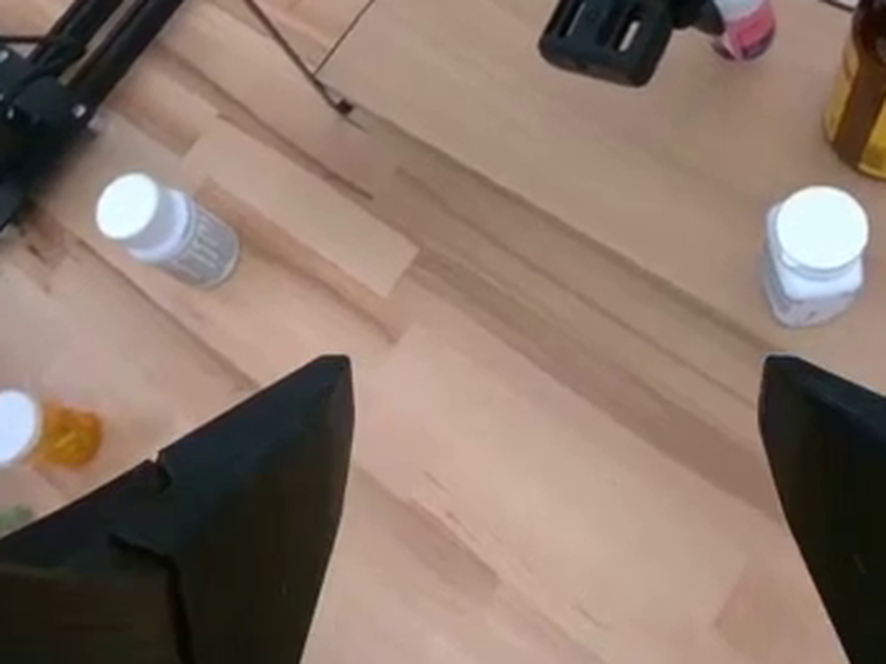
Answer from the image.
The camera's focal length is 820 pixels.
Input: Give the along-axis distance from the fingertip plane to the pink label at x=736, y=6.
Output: about 0.348 meters
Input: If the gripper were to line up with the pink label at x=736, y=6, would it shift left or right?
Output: right
